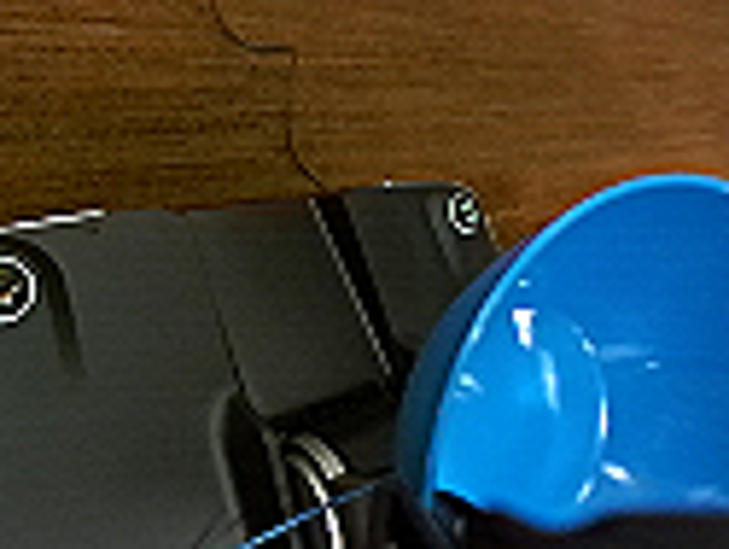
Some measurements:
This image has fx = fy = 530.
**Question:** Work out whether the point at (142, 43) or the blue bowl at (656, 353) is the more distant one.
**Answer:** Looks like the point at (142, 43).

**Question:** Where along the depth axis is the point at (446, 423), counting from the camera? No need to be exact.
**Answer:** It's about 17 centimetres away.

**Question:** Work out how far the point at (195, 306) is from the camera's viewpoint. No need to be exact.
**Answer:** Roughly 48 centimetres.

